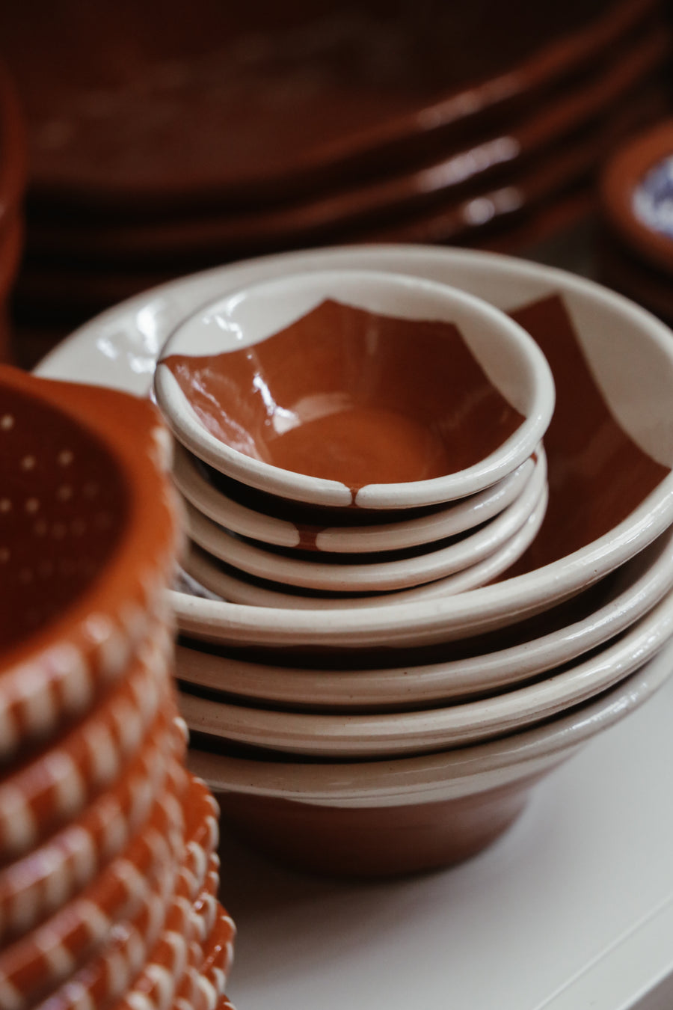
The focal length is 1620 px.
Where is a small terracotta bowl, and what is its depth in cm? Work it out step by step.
Position in the image: (357, 391)
Edge pixels: (158, 378), (551, 400)
Apparent size = √((551 - 158)² + (400 - 378)²) = 394 px
Real size ≈ 12.0 cm
Distance = focal length × real size / apparent size = 1620 × 12.0 / 394 = 49.3 cm
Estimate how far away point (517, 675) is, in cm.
41.8
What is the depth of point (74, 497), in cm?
36.4
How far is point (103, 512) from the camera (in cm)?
35.4
